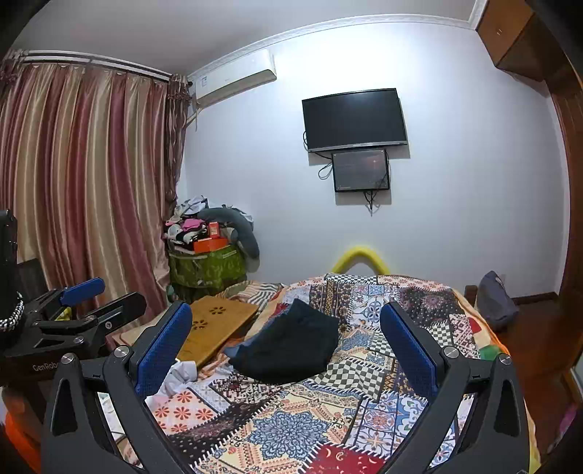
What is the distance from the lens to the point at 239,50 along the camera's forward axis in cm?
156.9

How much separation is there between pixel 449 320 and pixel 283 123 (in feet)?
5.63

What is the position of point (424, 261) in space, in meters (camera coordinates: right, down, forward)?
(1.034, 0.145, 1.443)

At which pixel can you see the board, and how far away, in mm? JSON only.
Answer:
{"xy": [215, 326], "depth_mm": 829}

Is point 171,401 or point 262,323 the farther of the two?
point 262,323

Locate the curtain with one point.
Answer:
(84, 175)

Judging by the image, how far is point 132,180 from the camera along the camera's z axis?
151.0 cm

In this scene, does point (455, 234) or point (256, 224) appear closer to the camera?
point (455, 234)

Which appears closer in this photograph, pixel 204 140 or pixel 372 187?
pixel 372 187

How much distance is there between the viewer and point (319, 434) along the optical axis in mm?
260

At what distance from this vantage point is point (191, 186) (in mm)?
2142

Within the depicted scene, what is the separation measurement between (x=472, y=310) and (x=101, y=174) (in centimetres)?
227.3

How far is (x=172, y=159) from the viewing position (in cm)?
190.4

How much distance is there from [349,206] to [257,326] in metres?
1.13

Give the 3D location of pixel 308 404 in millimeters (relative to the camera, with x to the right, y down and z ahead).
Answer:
(46, 315, 352)

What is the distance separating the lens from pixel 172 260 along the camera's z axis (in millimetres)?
1811

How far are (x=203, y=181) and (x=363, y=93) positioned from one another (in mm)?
1628

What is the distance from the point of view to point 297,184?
171.7 cm

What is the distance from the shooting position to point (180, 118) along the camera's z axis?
1.89 meters
